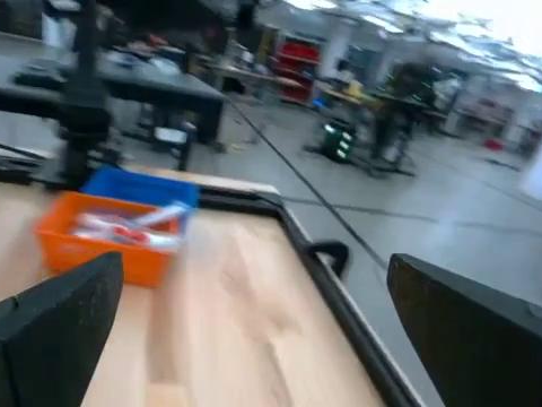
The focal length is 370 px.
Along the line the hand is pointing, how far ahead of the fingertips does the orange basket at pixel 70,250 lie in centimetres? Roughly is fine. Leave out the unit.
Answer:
26
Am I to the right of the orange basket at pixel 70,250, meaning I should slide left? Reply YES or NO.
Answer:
YES.
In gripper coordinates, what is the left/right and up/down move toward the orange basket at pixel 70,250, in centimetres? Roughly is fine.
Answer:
left 18 and down 13
